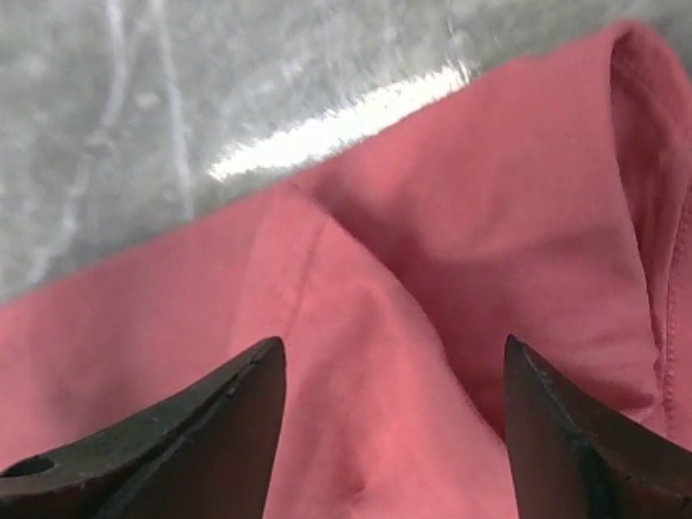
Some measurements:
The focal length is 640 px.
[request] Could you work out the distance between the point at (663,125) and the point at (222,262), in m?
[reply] 0.142 m.
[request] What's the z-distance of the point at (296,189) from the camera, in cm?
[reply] 18.5 cm.
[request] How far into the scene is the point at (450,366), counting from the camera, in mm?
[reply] 177 mm.
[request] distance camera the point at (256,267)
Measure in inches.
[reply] 7.7 in.
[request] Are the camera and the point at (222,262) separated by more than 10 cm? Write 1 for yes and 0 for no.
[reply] 1
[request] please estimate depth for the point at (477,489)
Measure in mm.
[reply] 179 mm.
